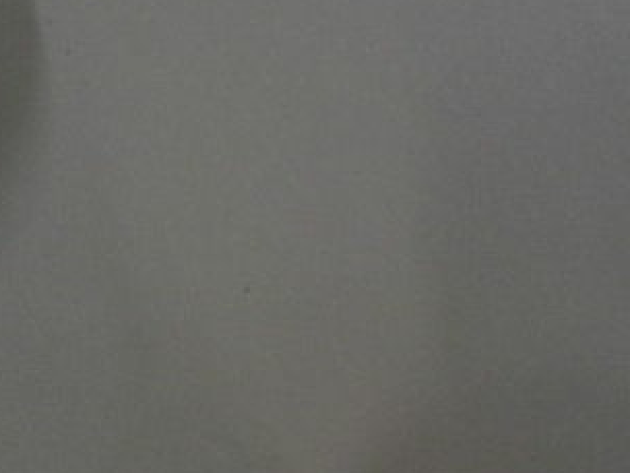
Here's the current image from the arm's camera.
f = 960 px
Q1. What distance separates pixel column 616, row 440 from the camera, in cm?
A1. 23.7 centimetres

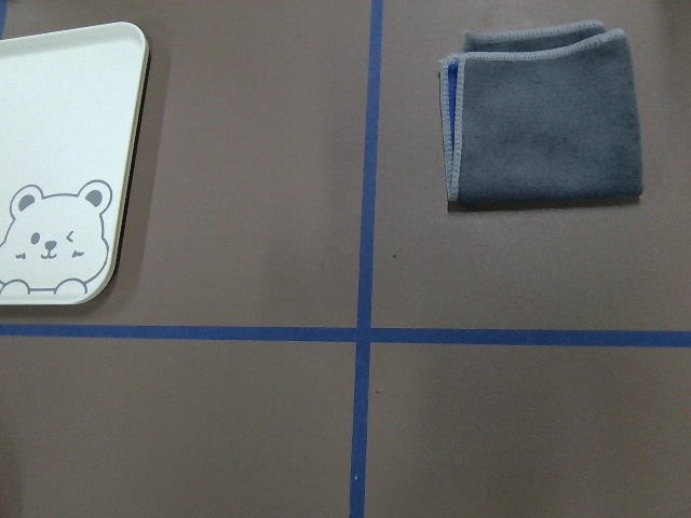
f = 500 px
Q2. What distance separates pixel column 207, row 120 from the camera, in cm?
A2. 42.5 centimetres

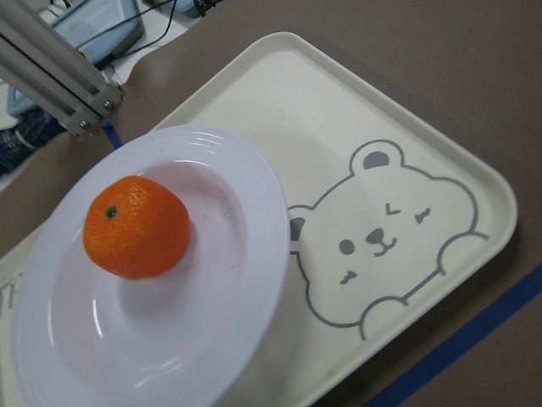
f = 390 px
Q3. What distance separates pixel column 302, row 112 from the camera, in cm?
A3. 30.7 centimetres

